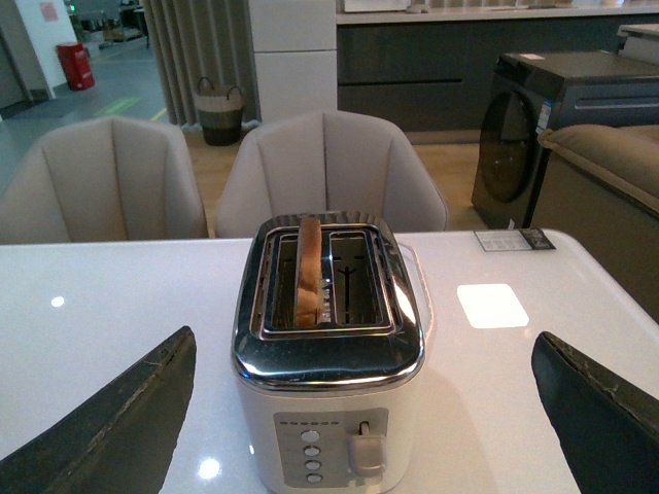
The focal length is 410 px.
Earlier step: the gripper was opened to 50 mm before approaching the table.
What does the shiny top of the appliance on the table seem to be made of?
It seems to be made of polished metal.

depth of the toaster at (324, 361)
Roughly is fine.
Looks like 29 centimeters.

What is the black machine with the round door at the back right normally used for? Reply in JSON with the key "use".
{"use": "washing or drying clothes"}

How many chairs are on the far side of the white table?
Two chairs

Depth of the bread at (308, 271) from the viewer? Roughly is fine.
It's about 34 centimeters away.

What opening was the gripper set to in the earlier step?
50 mm

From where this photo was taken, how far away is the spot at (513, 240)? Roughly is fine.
It's roughly 78 centimeters from the lens.

